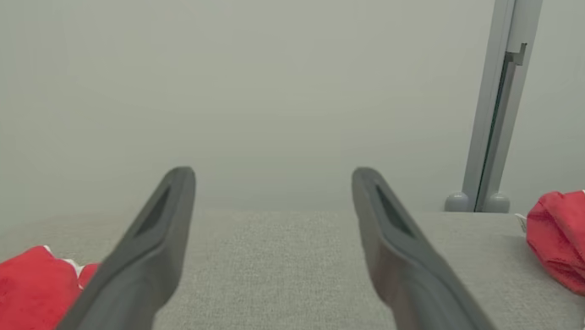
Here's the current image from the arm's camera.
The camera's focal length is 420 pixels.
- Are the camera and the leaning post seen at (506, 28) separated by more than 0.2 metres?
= yes
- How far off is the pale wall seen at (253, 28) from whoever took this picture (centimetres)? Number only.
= 63.4
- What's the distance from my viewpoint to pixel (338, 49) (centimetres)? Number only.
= 64.2
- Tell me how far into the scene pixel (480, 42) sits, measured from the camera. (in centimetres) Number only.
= 63.1
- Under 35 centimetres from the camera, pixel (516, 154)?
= no
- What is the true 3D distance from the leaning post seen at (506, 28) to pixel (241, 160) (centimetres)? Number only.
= 47.4
